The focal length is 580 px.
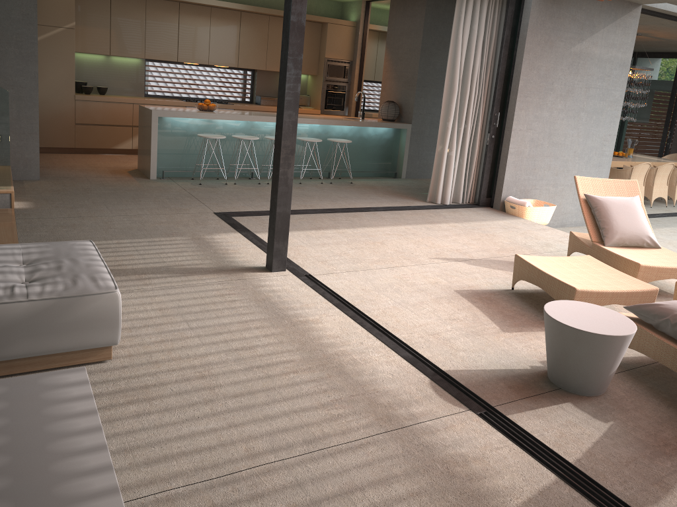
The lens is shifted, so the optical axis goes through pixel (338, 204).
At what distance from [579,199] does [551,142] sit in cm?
270

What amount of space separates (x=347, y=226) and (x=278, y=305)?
2.46 meters

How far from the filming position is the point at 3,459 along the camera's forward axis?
6.01 feet

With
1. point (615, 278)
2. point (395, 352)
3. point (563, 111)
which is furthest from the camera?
point (563, 111)

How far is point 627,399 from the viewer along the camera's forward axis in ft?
10.3

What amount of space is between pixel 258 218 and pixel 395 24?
202 inches

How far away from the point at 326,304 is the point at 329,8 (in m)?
8.47

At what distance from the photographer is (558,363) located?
3155mm

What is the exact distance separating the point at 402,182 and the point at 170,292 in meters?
5.81

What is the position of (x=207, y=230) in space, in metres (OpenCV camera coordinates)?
(-1.23, 0.25, 5.51)

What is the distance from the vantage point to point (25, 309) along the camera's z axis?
2673 mm

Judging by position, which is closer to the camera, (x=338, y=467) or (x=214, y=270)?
(x=338, y=467)

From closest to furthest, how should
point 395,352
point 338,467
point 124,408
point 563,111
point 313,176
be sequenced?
point 338,467
point 124,408
point 395,352
point 563,111
point 313,176

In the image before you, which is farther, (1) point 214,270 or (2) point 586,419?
(1) point 214,270

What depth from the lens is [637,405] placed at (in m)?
3.09

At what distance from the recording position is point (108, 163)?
848 cm

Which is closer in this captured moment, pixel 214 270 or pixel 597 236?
pixel 214 270

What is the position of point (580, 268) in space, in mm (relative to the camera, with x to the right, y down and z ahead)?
(1879, 497, 4543)

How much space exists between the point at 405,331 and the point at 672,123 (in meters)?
14.1

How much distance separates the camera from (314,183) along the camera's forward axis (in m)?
8.43

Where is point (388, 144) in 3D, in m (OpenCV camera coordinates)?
(0.82, -0.99, 9.56)

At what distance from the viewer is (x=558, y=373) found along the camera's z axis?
125 inches

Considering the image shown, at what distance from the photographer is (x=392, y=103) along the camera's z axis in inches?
377
